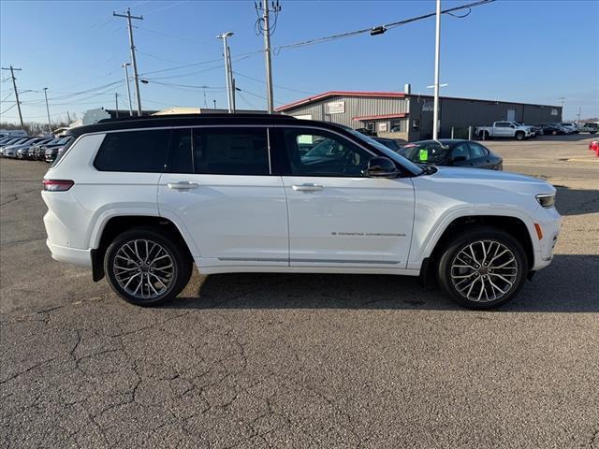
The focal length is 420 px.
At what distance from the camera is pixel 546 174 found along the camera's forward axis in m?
16.8

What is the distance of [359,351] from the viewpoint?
11.2 ft

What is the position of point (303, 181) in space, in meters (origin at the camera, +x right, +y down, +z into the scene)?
(0.04, -0.41, 4.01)

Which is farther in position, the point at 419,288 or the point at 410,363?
the point at 419,288

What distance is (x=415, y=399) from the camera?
9.20ft

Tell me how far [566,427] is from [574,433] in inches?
2.0

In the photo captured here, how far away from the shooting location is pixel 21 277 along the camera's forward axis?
5.56m

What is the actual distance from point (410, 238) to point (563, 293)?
194 cm

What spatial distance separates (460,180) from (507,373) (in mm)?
1818

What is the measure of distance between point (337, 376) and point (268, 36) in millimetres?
22408

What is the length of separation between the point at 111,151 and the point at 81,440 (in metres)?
2.75

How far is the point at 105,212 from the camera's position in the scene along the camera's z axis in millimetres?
4156

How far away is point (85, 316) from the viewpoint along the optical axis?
421 centimetres

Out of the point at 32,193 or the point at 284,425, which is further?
the point at 32,193

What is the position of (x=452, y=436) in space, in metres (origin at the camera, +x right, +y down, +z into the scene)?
(0.91, 1.26, 2.46)

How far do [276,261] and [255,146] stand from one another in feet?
3.87

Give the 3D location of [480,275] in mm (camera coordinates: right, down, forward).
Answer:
(1790, 504, 4102)

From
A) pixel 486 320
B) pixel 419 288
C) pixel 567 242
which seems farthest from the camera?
pixel 567 242

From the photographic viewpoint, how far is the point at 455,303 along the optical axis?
4.29 meters

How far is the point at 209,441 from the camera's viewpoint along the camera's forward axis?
2461 mm

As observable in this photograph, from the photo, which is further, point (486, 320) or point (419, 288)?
point (419, 288)

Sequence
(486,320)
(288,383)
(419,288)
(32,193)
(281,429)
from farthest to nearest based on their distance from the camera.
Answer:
1. (32,193)
2. (419,288)
3. (486,320)
4. (288,383)
5. (281,429)

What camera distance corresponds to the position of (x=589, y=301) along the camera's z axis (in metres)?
4.27
